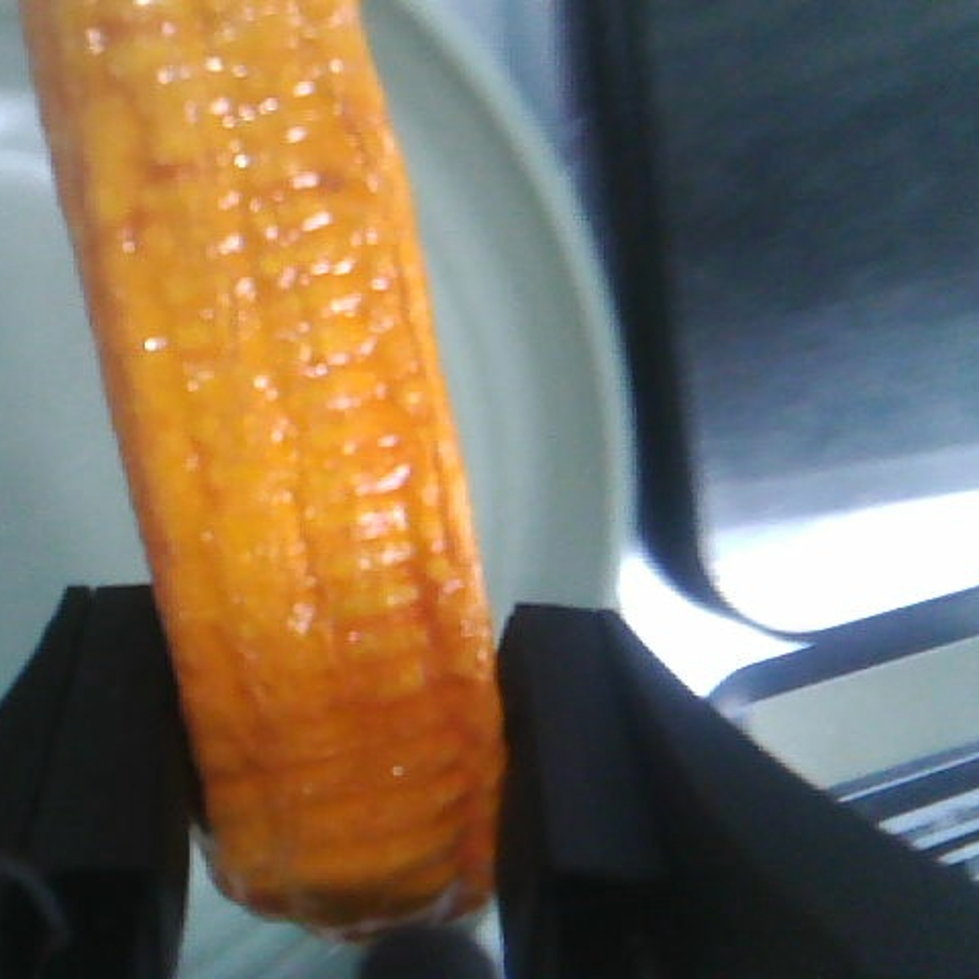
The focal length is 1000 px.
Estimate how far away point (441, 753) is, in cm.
9.1
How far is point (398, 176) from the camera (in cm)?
9.2
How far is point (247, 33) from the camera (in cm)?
8.7
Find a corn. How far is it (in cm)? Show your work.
Position in the image: (233, 184)
Edges: (130, 482), (449, 413)
Size in pixels = sqrt((449 - 130)^2 + (482 - 413)^2) = 326 px
Actual size ≈ 3.0 cm
Depth = focal length * actual size / size in pixels = 1000 * 3.0 / 326 = 9.2 cm
